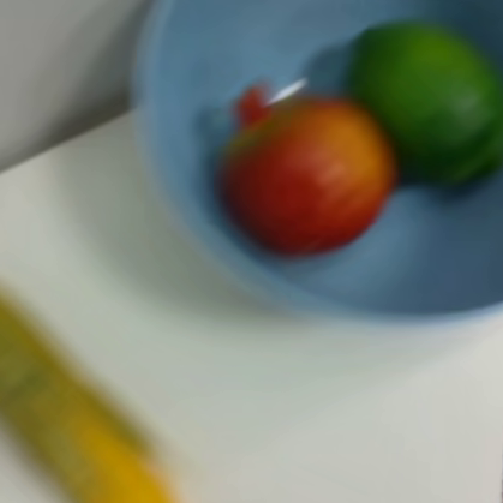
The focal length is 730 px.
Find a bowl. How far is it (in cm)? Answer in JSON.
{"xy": [475, 250], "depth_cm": 35.4}
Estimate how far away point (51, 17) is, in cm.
32.6
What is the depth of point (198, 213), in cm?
32.8
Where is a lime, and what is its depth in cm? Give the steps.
Pixel: (442, 101)
Edges: (384, 25), (489, 173)
Span in the image = sqrt((489 - 384)^2 + (173 - 25)^2) = 181 px
Real span: about 8.9 cm
Distance = focal length * real span / span in the image = 730 * 8.9 / 181 = 35.9 cm
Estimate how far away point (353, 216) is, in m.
0.327
